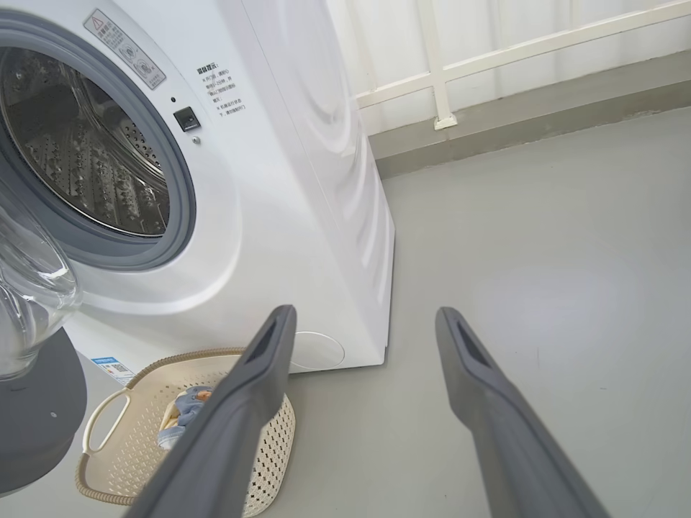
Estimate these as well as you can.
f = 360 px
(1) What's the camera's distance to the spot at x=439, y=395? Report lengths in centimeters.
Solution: 51.6
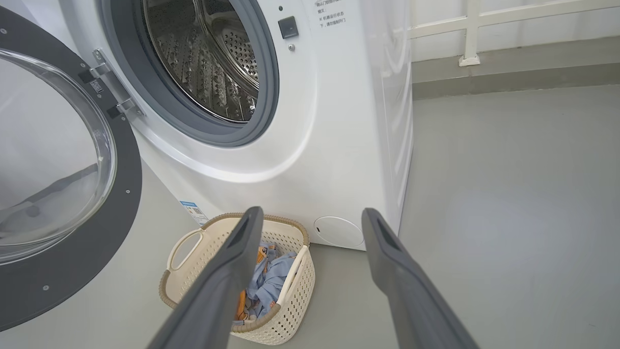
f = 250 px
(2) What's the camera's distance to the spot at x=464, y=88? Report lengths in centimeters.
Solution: 92.2
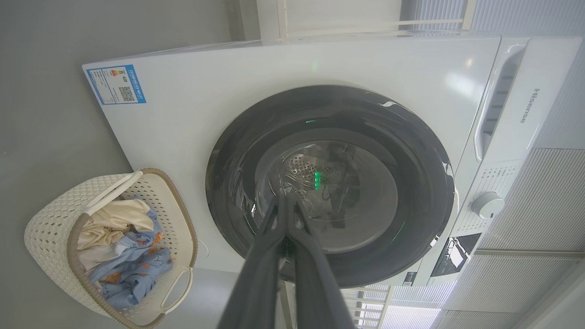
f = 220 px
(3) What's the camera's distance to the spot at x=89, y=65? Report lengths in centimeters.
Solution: 38.5
